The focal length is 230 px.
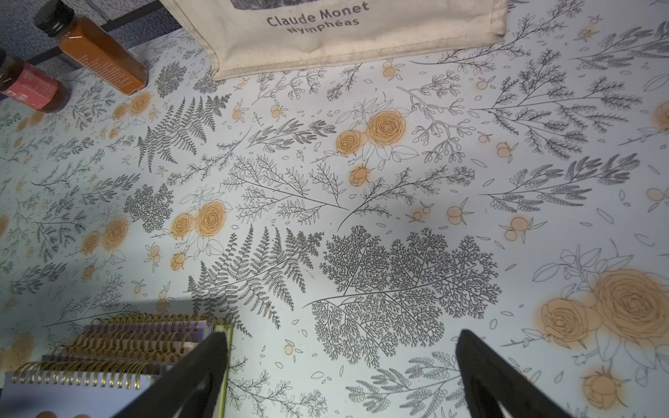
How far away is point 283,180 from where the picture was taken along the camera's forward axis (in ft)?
0.837

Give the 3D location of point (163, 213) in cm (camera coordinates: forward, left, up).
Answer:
(28.9, 21.5, -0.3)

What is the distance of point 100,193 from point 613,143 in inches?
22.58

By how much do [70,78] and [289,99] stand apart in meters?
0.497

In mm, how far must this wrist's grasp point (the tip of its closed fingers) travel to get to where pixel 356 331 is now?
109

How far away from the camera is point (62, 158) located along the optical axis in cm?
38.2

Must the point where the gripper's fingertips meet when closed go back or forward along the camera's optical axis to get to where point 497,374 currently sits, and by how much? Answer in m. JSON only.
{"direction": "back", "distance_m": 0.020}

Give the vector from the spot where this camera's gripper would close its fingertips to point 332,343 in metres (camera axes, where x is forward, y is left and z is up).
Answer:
(0.101, 0.005, -0.053)

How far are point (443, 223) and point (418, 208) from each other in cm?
2.3

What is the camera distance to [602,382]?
0.485 feet

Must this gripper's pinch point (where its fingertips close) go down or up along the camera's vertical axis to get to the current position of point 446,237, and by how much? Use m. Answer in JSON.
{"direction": "up", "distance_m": 0.030}

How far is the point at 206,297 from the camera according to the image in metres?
0.241

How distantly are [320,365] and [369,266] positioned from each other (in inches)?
3.40

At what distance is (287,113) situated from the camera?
281 millimetres

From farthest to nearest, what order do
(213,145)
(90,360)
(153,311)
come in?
(213,145)
(153,311)
(90,360)

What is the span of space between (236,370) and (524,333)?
23.5 cm

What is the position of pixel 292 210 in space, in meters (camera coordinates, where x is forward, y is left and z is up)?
(0.242, 0.046, 0.000)

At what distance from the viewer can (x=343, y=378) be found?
0.614ft

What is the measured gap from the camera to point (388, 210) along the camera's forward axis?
0.215 m

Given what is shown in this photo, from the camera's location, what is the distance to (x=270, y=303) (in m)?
0.221

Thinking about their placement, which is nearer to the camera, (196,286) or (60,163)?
(196,286)

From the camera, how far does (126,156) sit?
0.339 meters

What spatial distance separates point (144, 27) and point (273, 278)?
50.9 cm

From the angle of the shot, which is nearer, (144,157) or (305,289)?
(305,289)

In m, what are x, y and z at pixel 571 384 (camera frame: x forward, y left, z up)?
(0.151, -0.152, -0.105)

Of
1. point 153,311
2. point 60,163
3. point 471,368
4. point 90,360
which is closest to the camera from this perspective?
point 471,368
